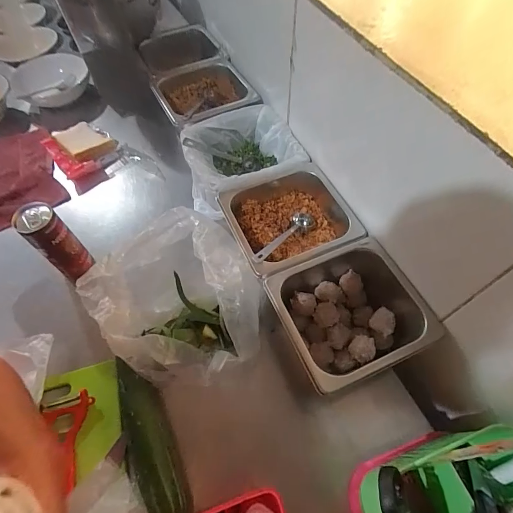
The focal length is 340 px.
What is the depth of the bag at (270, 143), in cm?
59.1
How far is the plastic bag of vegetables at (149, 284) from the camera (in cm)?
45.1
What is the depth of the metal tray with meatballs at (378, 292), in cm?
45.3
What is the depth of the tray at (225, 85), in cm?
67.3
